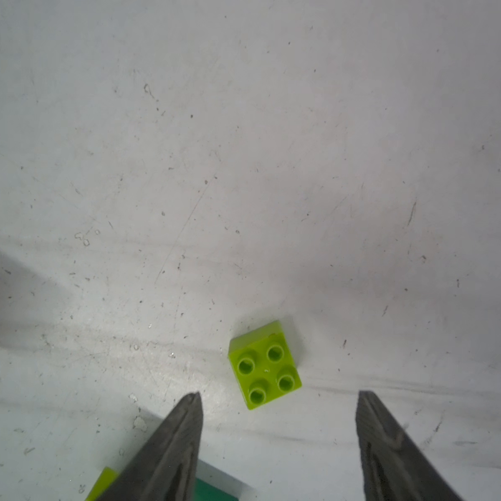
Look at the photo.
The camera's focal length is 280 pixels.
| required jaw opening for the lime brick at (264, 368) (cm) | 3 |
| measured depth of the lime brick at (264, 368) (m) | 0.15 |
